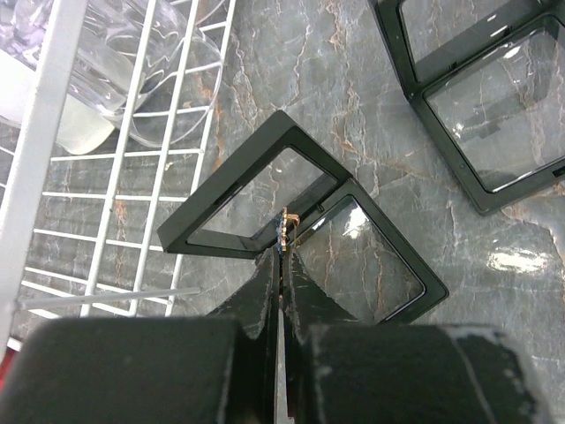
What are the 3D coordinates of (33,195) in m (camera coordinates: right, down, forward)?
(-0.086, -0.006, 0.116)

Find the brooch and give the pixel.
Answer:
(282, 224)

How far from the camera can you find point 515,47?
0.152 metres

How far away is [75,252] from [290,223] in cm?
21.9

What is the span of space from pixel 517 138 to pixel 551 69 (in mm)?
32

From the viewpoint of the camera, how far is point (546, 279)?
0.131 metres

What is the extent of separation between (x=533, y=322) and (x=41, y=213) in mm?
381

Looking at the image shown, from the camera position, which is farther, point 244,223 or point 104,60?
point 244,223

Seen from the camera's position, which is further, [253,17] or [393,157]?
[253,17]

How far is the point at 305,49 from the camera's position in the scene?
0.211 metres

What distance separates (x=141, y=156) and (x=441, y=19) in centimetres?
21.2

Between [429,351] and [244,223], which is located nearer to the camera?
[429,351]

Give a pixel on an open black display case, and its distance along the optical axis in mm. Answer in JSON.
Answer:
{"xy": [221, 177], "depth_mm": 125}

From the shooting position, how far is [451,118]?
0.158m

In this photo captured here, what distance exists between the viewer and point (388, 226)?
15.6cm

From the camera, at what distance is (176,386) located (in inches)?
1.18

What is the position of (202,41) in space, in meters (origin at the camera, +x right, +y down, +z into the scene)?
(-0.053, -0.109, 0.217)

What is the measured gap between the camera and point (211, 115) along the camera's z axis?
21.3 cm

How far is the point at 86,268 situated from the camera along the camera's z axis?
10.78 inches
